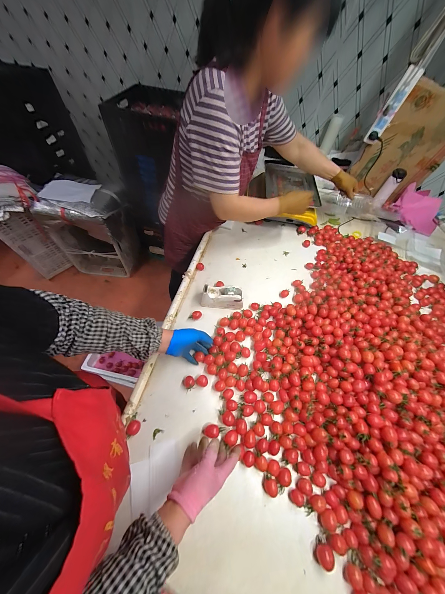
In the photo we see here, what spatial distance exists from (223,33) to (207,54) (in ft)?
0.177

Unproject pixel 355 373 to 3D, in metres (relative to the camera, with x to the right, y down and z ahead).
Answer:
(0.366, 0.210, 0.554)

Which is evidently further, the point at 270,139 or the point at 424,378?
the point at 270,139

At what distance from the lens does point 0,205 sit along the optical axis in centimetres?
107.7

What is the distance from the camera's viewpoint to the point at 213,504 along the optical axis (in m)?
0.447

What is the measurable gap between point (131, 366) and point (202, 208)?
0.998 meters

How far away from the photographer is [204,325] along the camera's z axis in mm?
669

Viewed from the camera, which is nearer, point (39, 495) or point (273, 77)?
point (39, 495)

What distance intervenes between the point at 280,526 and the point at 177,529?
0.255m

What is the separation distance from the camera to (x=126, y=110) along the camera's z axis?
3.156ft

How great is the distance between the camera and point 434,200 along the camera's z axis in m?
1.019

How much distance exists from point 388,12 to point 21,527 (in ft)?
5.557

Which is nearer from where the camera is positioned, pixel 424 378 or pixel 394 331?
pixel 424 378

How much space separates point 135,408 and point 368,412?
0.576m

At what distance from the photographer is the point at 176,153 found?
2.160 feet

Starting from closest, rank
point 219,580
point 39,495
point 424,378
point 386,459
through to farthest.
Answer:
point 39,495 → point 219,580 → point 386,459 → point 424,378

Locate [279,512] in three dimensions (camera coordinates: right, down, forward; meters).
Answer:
(0.123, 0.466, 0.434)

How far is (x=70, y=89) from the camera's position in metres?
1.233

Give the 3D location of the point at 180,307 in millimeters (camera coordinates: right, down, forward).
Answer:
(-144, 34, 681)

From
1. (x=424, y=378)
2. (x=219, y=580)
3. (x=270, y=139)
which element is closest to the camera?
(x=219, y=580)

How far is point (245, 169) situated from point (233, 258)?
31.5cm

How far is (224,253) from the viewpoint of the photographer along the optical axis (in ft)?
2.764

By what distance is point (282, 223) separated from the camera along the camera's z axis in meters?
0.963
